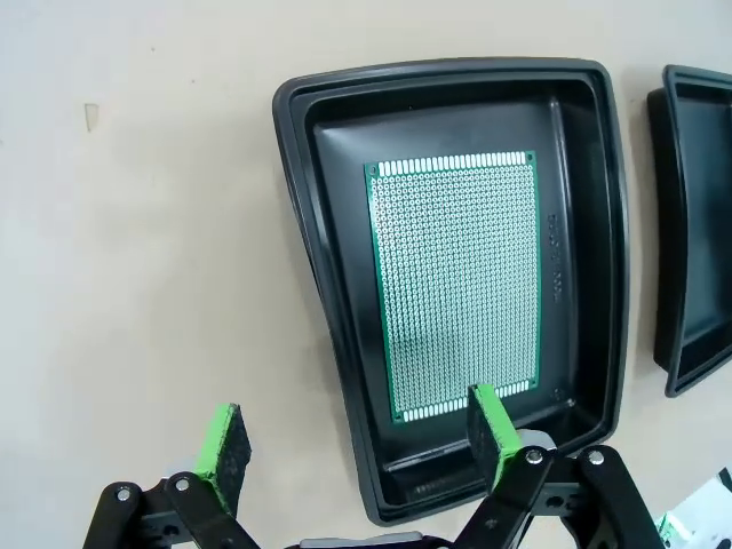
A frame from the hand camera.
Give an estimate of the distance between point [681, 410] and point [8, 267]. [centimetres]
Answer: 42.9 centimetres.
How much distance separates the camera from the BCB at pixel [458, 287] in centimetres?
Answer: 17.7 centimetres.
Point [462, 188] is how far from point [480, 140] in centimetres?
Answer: 2.2 centimetres.
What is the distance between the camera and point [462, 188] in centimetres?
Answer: 16.8 centimetres.
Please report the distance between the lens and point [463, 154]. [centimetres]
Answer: 16.4 centimetres.
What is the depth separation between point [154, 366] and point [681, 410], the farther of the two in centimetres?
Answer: 8.1 centimetres.
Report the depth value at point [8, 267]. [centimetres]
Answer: 13.6 centimetres.
